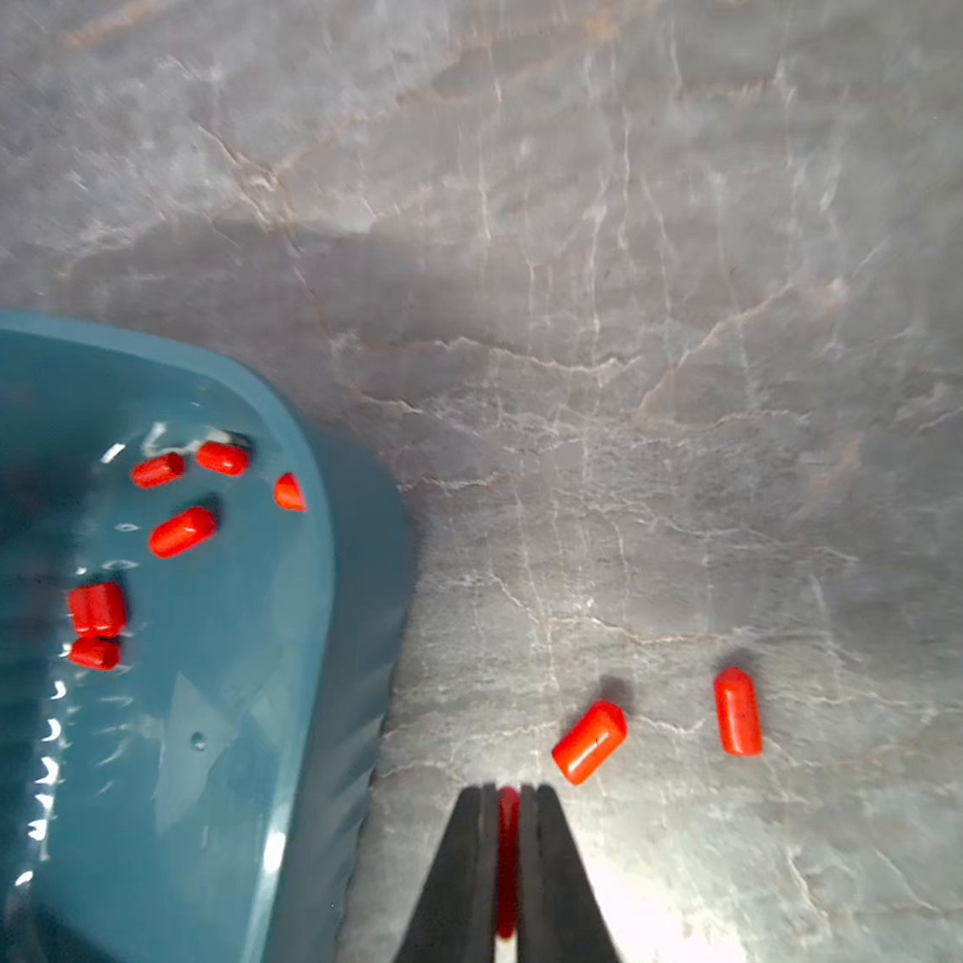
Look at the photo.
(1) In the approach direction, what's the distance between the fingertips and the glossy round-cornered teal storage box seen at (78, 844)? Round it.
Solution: approx. 3 inches
